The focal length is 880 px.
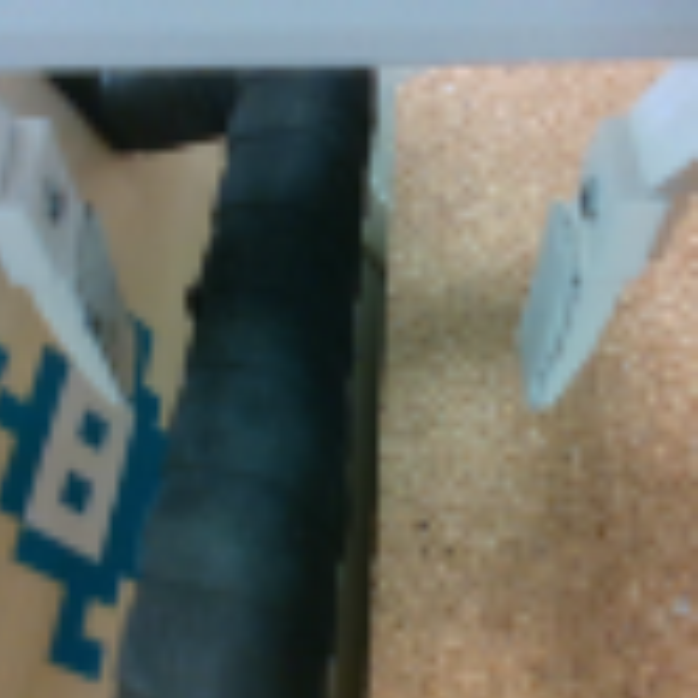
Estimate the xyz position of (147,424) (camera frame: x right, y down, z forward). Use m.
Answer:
(-0.052, 0.020, 0.229)

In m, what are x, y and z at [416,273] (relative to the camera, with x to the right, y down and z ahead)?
(0.027, -0.030, 0.350)

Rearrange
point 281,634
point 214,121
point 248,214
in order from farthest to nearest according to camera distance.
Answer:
point 214,121, point 248,214, point 281,634

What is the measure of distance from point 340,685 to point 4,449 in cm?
14.1

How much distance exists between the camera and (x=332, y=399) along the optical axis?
5.84 inches

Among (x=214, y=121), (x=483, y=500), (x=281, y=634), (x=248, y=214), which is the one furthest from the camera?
(x=483, y=500)

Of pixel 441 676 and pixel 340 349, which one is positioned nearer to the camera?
pixel 340 349

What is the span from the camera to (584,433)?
11.04 inches

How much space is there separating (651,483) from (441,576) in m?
0.070

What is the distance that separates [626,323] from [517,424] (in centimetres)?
4.9

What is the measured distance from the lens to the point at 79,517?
203mm

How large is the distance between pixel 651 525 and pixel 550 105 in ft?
0.613

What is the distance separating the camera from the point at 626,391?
0.924 ft

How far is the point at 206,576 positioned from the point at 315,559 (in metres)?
0.017

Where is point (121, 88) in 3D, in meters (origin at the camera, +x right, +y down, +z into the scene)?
(-0.056, -0.064, 0.220)

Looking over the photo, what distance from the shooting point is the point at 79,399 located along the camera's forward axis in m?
0.210

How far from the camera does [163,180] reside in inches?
10.00

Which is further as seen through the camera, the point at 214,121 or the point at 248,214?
the point at 214,121

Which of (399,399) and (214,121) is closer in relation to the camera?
(214,121)

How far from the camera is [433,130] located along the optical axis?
0.391 meters

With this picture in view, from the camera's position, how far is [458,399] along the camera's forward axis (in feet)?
1.015

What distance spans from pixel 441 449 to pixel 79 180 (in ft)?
0.485

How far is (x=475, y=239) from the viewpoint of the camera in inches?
13.58
